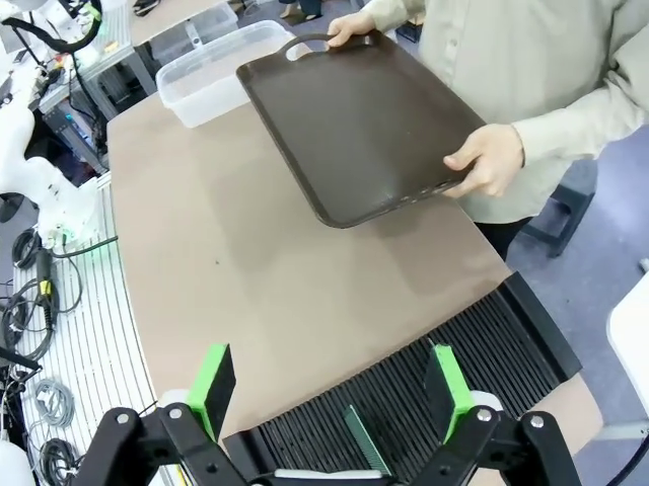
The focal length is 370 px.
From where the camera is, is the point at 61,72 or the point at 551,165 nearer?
the point at 551,165

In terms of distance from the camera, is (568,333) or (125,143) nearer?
(125,143)

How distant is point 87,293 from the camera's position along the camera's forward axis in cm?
78.5

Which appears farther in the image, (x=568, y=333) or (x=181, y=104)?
(x=568, y=333)

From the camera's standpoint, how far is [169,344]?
55.3 centimetres

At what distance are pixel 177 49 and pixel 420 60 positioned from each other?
171.2 centimetres

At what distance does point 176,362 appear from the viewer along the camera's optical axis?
0.537 meters

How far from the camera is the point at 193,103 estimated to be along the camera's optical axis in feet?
2.295

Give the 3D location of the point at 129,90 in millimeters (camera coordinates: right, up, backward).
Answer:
(-1339, 1113, -2067)

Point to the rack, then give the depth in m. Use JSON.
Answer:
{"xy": [497, 349], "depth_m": 0.458}

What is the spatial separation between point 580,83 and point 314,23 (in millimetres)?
2595

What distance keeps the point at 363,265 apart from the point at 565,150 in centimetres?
34.8

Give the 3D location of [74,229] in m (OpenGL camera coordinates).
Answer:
(-0.693, 0.065, -0.840)

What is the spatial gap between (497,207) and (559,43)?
0.328m

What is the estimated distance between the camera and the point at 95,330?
73.4 centimetres

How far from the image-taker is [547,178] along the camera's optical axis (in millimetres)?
535

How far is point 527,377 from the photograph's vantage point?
43.3 cm

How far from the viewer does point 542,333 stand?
434mm
